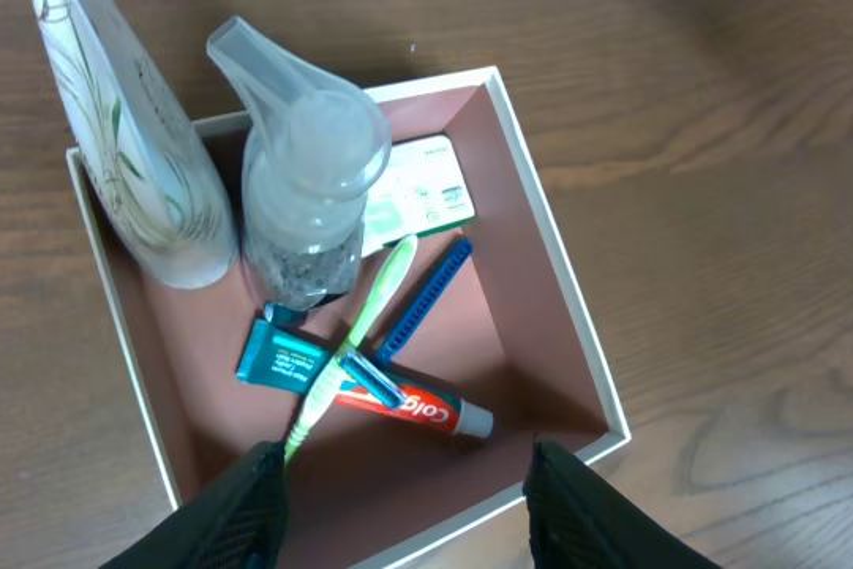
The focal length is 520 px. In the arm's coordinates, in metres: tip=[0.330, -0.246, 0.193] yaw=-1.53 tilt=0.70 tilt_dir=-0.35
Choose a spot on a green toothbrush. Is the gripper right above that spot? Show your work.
Green toothbrush: pixel (323, 392)
Where the gripper would land: (281, 408)
Offset right in the picture ~ 0.018 m
Offset up in the picture ~ 0.009 m
Picture right, in the arm's axes = (cos(yaw), sin(yaw)) = (cos(-1.53), sin(-1.53)) = (0.041, -0.999)
Picture up, in the arm's axes = (-sin(yaw), cos(yaw)) = (0.999, 0.041)
Move = offset right * picture right + offset up * picture up = 0.018 * (0.041, -0.999) + 0.009 * (0.999, 0.041) = (0.010, -0.018) m
Goal = tip + move = (0.330, -0.246) + (0.010, -0.018) = (0.340, -0.264) m
Distance to move = sqrt(0.010**2 + (-0.018)**2) = 0.021 m
Lined up (within 0.02 m)? 0.021 >= 0.02, so no
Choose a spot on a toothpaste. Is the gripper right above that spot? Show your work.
Toothpaste: pixel (285, 361)
Where the gripper would land: (281, 408)
Offset right in the picture ~ -0.001 m
Offset up in the picture ~ 0.025 m
Picture right, in the arm's axes = (cos(yaw), sin(yaw)) = (cos(-1.53), sin(-1.53)) = (0.041, -0.999)
Picture up, in the arm's axes = (-sin(yaw), cos(yaw)) = (0.999, 0.041)
Move = offset right * picture right + offset up * picture up = -0.001 * (0.041, -0.999) + 0.025 * (0.999, 0.041) = (0.025, 0.002) m
Goal = tip + move = (0.330, -0.246) + (0.025, 0.002) = (0.355, -0.244) m
Distance to move = sqrt(0.025**2 + 0.002**2) = 0.025 m
Lined up (within 0.02 m)? 0.025 >= 0.02, so no
